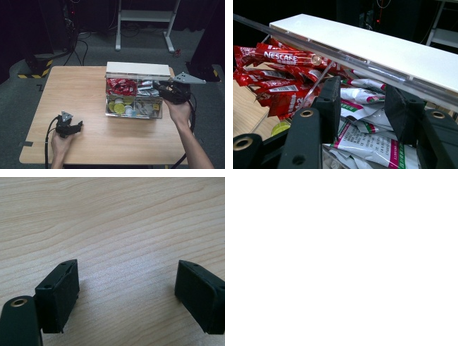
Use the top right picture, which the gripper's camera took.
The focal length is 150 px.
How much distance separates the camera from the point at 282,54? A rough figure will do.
19 centimeters
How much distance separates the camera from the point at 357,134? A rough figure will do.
15 centimeters
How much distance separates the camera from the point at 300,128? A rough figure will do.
6 centimeters
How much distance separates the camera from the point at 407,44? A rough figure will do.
17 centimeters
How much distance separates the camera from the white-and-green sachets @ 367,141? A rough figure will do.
14 centimeters
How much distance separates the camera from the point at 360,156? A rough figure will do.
13 centimeters
